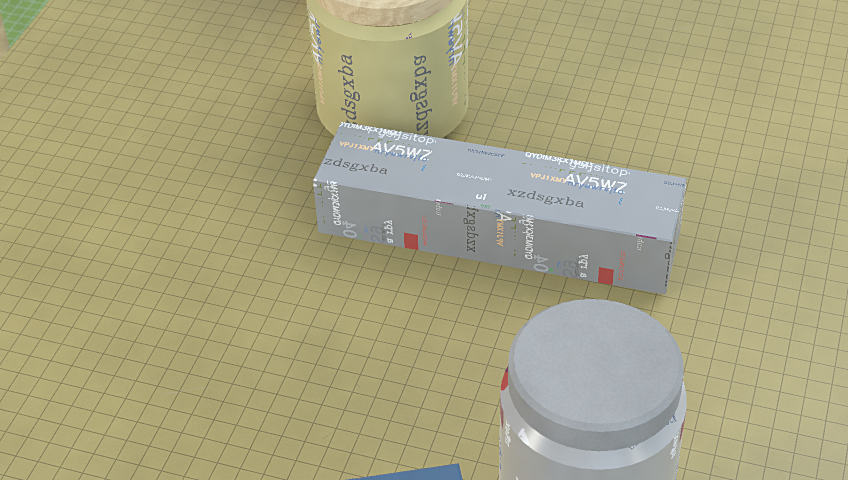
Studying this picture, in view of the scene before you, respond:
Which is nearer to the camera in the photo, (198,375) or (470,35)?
(198,375)

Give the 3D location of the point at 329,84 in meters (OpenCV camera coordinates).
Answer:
(-0.051, -0.083, 0.831)

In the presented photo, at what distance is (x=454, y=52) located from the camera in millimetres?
822

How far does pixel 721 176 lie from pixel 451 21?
0.17 meters

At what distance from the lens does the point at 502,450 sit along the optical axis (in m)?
0.59

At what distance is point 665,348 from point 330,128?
34.0 centimetres

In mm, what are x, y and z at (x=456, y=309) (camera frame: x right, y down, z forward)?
(16, 35, 770)

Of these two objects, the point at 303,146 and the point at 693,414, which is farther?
the point at 303,146

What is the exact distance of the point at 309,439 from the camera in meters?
0.71

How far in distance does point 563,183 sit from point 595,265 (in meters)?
0.04

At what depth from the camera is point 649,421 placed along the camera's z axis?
54.3 centimetres

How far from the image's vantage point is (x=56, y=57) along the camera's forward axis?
923 millimetres

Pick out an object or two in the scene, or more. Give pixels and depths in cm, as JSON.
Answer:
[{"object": "jar", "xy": [592, 396], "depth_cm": 54.8}]

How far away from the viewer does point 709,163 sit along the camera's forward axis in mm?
842

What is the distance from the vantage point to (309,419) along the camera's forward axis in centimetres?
72.2

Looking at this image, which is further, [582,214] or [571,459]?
[582,214]

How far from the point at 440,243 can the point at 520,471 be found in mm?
234

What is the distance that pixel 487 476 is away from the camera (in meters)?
0.70
